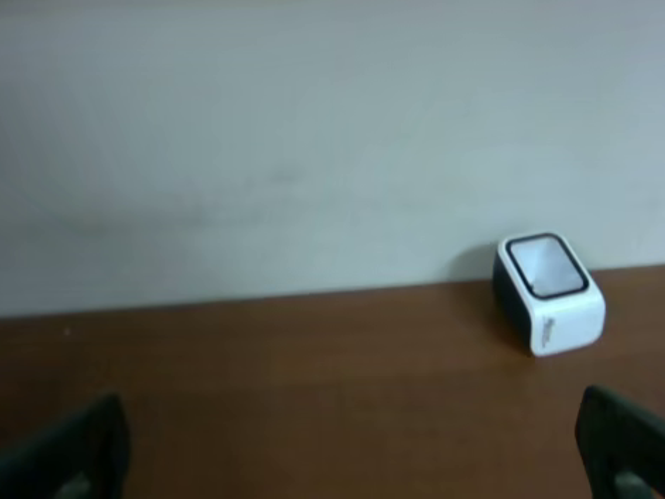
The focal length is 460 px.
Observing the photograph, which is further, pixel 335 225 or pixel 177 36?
pixel 335 225

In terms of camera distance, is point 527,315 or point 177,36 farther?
point 527,315

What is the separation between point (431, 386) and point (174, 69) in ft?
1.392

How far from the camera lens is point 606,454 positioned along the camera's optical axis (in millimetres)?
82

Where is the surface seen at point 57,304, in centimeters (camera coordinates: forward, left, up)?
(64.9, 38.0, -7.6)

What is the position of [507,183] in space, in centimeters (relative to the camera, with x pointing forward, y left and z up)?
(54.0, -21.1, 8.0)

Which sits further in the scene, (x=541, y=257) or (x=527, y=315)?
(x=541, y=257)

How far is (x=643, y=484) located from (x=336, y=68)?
45.8cm

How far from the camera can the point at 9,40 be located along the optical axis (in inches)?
18.23

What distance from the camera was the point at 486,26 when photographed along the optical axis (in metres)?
0.442

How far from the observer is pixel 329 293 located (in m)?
0.628

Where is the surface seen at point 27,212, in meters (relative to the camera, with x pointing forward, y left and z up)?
(0.569, 0.368, 0.044)

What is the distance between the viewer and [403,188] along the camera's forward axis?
0.546 metres

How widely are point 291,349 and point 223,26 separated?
35.5cm

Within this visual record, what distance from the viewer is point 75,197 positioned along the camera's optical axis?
1.826ft

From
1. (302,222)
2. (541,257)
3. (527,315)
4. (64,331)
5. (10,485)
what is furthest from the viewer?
(64,331)

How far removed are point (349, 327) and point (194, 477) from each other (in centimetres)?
23.6

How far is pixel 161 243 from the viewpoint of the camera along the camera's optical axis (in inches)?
23.34

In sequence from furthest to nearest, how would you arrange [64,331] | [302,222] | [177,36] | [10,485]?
1. [64,331]
2. [302,222]
3. [177,36]
4. [10,485]

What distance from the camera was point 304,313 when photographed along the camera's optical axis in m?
0.601

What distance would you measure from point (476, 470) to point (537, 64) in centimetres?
40.3

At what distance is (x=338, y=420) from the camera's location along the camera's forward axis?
464 mm

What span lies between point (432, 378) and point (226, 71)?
389 mm
